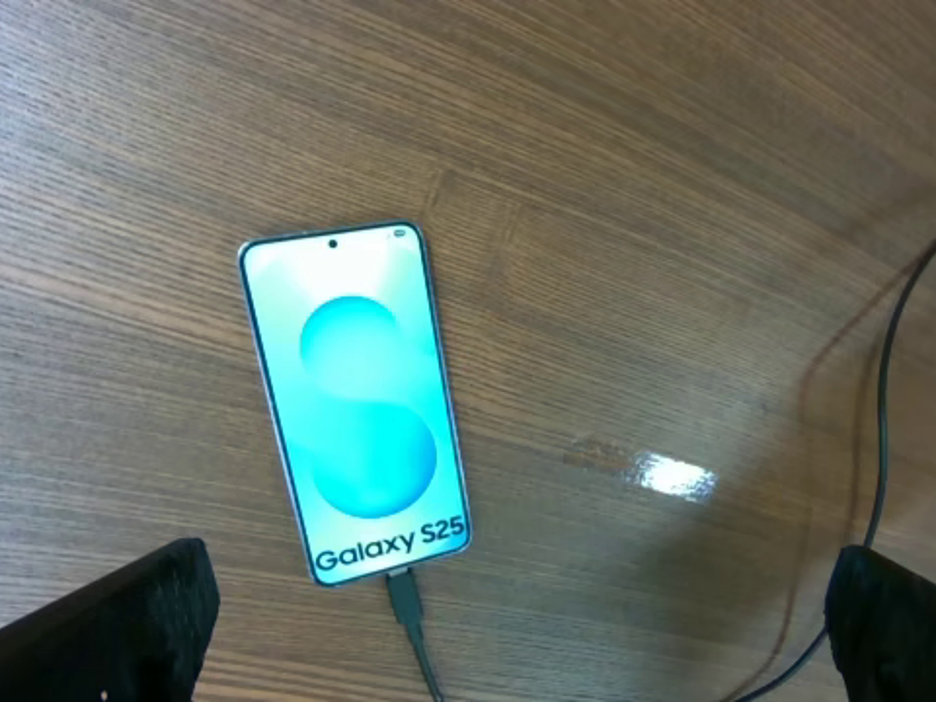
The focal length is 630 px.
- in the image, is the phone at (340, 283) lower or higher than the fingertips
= Higher
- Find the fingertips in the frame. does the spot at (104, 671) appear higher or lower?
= Lower
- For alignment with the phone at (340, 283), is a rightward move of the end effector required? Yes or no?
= No
